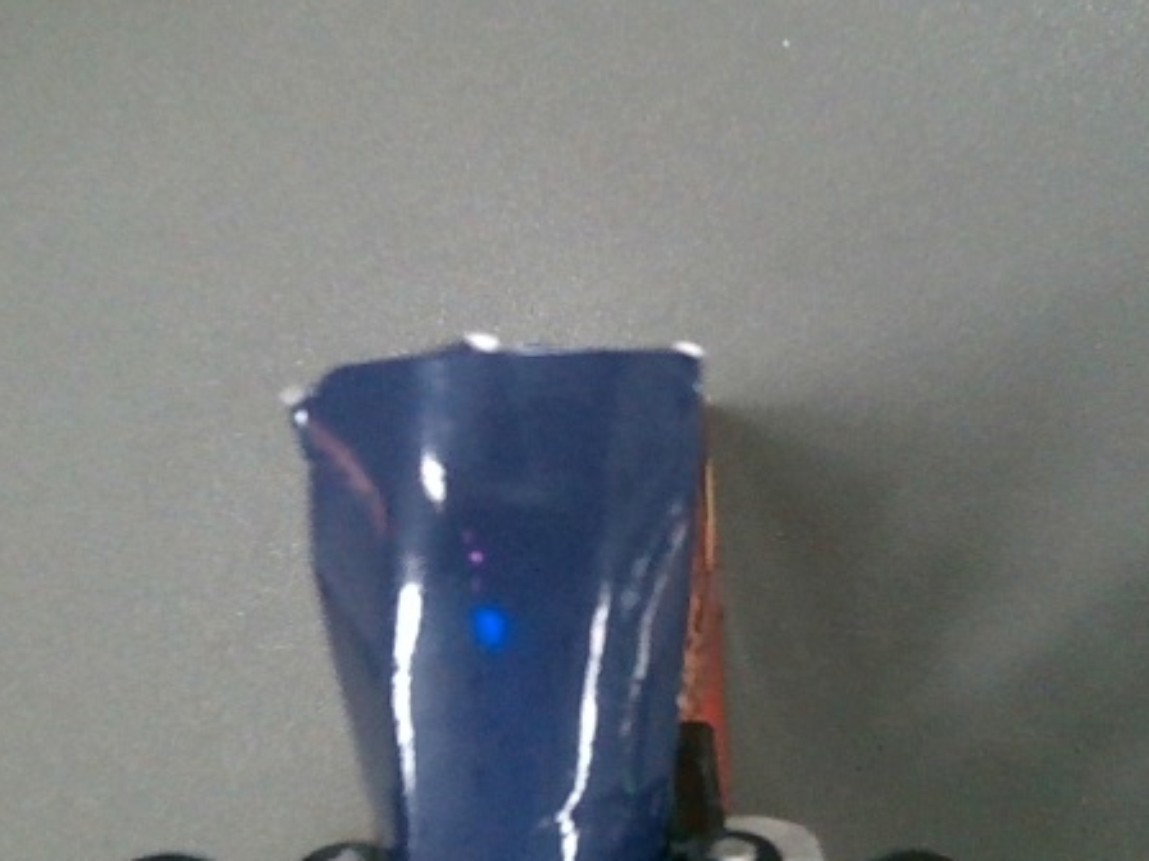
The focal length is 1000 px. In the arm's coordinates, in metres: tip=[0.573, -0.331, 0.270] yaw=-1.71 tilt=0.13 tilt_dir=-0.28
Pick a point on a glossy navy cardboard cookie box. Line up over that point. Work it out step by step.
Glossy navy cardboard cookie box: pixel (509, 636)
Going straight down, the gripper lands at: (574, 759)
Offset right in the picture ≈ -0.003 m
Offset up in the picture ≈ 0.035 m
Picture right, in the arm's axes = (cos(yaw), sin(yaw)) = (cos(-1.71), sin(-1.71)) = (-0.139, -0.990)
Picture up, in the arm's axes = (-sin(yaw), cos(yaw)) = (0.990, -0.139)
Move = offset right · picture right + offset up · picture up = -0.003 · (-0.139, -0.990) + 0.035 · (0.990, -0.139) = (0.035, -0.002) m
Target = tip + move = (0.573, -0.331) + (0.035, -0.002) = (0.608, -0.333) m
Distance to move = √(0.035² + (-0.002)²) = 0.035 m
Lined up to begin with (within 0.02 m)? 0.035 ≥ 0.02, so no
